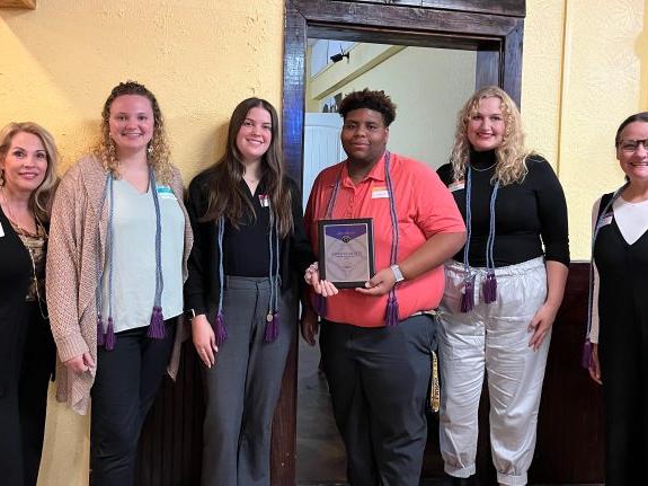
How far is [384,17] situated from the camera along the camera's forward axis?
2.45 metres

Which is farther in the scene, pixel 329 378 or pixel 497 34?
pixel 497 34

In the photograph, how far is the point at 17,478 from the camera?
180 cm

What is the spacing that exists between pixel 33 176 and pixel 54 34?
69 cm

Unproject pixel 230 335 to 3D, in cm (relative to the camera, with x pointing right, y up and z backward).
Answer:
(-32, -32, -203)

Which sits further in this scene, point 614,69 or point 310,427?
point 310,427

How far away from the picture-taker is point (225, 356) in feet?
6.66

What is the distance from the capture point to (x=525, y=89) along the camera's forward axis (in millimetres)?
2597

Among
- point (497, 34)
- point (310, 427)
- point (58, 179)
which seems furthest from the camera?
point (310, 427)

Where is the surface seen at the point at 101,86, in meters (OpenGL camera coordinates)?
(-0.85, 0.60, -2.26)

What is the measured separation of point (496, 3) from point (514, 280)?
4.05 feet

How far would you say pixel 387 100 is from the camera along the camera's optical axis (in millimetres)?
1997

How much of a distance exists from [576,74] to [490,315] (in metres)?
1.25

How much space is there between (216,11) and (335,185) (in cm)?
88

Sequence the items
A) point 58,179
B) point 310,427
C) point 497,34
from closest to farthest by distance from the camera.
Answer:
point 58,179 → point 497,34 → point 310,427

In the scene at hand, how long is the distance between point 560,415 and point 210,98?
207 centimetres

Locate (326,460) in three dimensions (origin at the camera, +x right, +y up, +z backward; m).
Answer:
(0.01, -1.11, -2.99)

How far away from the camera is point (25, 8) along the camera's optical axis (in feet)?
7.24

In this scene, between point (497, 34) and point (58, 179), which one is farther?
point (497, 34)

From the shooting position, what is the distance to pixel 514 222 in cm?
213

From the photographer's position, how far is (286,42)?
2.37 m

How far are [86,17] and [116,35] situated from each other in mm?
124

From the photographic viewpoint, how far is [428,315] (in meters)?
2.07
